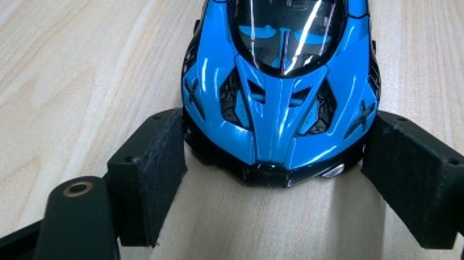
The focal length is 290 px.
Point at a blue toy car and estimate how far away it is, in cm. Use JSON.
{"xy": [281, 86], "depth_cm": 8.3}
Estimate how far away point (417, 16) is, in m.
0.14
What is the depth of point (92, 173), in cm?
10.4
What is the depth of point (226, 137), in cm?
8.1
